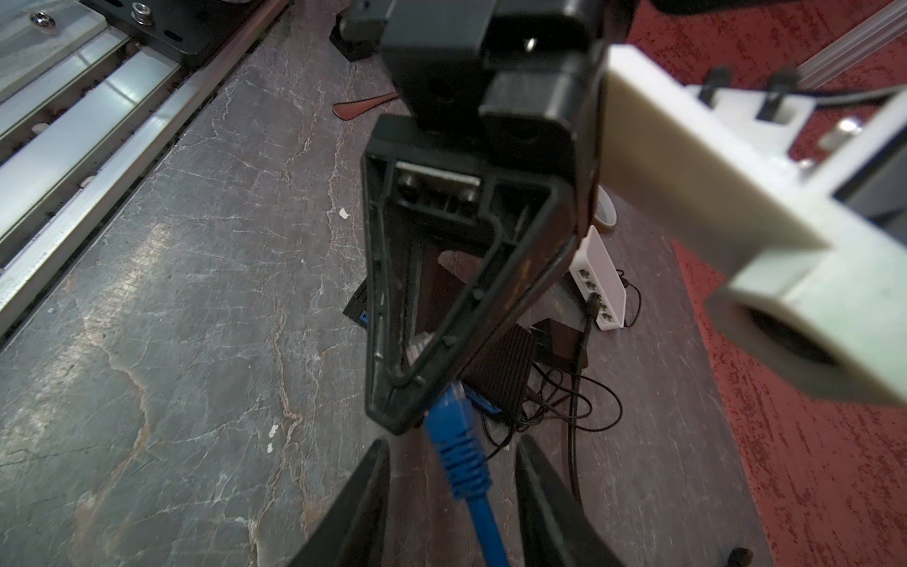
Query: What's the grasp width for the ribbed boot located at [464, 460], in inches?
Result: 0.5in
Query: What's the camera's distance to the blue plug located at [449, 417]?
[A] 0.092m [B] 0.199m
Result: A
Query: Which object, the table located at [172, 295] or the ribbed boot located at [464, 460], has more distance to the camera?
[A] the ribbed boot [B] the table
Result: B
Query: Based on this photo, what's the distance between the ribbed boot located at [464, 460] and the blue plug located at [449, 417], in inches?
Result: 0.4in
